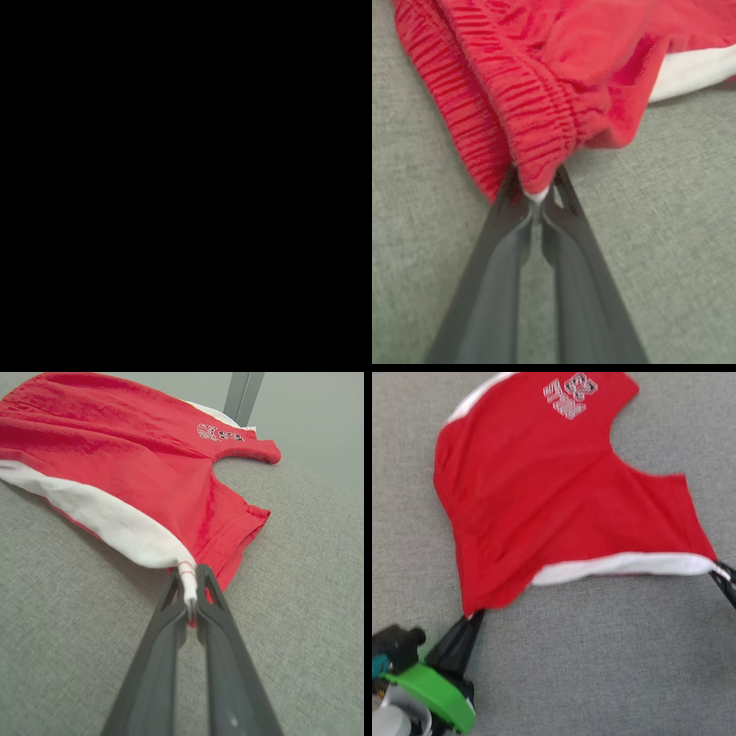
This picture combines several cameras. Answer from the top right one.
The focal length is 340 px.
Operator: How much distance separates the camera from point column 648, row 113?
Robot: Roughly 5.8 inches.
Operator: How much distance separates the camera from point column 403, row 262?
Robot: Roughly 3.3 inches.
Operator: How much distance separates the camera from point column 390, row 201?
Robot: Roughly 3.5 inches.
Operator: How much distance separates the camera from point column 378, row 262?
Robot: Roughly 3.2 inches.
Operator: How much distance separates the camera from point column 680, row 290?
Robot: Roughly 4.6 inches.
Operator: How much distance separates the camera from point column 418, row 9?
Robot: Roughly 4.3 inches.
